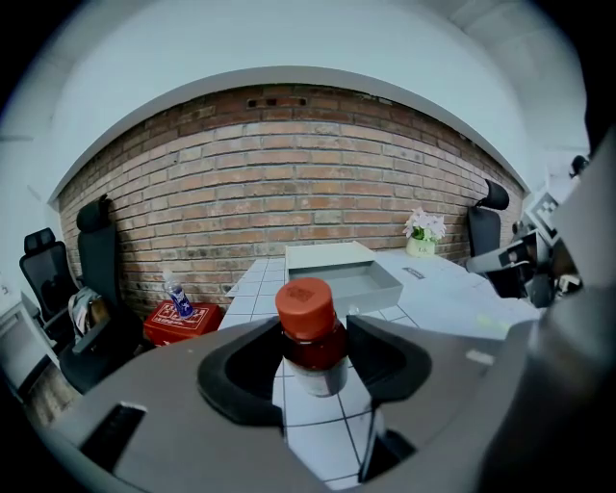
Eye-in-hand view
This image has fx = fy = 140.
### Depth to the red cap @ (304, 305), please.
7 centimetres

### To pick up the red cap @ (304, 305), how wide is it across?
3 centimetres

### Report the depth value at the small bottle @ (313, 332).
7 centimetres

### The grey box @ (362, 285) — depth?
37 centimetres

